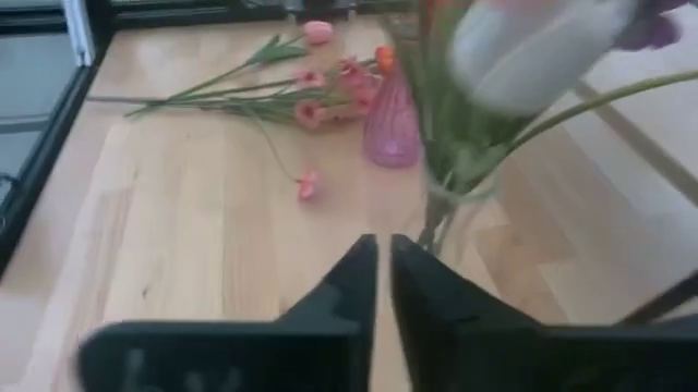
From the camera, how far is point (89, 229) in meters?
0.335

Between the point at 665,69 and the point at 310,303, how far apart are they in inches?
28.04

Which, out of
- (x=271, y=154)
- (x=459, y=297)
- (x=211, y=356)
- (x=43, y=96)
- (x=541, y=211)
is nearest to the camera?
(x=211, y=356)

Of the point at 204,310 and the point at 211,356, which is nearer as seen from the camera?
the point at 211,356

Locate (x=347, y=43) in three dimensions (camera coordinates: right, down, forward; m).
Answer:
(-0.007, -0.243, 0.566)

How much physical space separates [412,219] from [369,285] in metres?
0.287

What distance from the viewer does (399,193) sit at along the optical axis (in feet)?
1.231

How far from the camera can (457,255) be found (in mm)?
331

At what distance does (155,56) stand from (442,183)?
1.707ft

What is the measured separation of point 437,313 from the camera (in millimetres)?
67

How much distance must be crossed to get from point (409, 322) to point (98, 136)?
466 mm

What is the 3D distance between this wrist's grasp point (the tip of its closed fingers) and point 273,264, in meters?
0.229

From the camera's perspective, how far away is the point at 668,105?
48.8 centimetres

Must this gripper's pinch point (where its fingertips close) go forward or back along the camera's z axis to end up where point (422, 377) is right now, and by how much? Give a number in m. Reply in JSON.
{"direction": "back", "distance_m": 0.031}

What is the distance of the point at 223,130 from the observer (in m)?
0.429

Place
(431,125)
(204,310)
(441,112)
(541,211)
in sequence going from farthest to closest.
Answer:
(541,211), (204,310), (431,125), (441,112)

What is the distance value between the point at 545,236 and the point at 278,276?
258mm

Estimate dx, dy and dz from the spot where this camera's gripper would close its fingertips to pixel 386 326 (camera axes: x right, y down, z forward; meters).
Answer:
(0.018, 0.087, 0.178)

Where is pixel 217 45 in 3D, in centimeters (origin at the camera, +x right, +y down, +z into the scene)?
(-21.0, -23.5, 55.3)

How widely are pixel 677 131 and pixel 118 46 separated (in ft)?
2.627

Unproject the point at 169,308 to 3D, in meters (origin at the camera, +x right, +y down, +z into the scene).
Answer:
(-0.150, 0.093, 0.290)

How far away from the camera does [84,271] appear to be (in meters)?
0.308

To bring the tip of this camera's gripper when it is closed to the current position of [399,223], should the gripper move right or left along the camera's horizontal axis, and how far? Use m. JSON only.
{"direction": "right", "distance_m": 0.036}

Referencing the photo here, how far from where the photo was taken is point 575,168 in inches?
16.00

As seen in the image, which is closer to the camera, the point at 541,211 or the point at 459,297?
the point at 459,297

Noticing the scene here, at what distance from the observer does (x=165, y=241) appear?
1.083 feet

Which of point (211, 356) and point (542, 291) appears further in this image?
point (542, 291)
